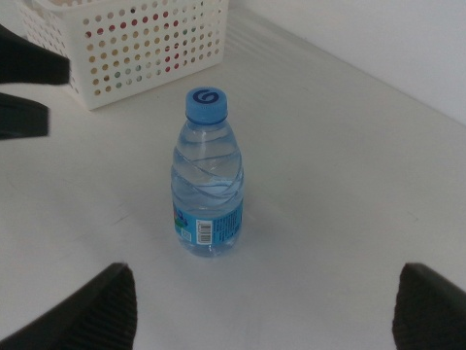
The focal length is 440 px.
To pick up the bottle at pixel 208,170, how wide is it across? (Unit: m)
~0.06 m

Judging by the image, how wide do you think the blue cap at pixel 205,100 is? (Unit: m)
~0.03 m

the depth at the bottle at pixel 208,170? (Unit: m)
~0.35 m

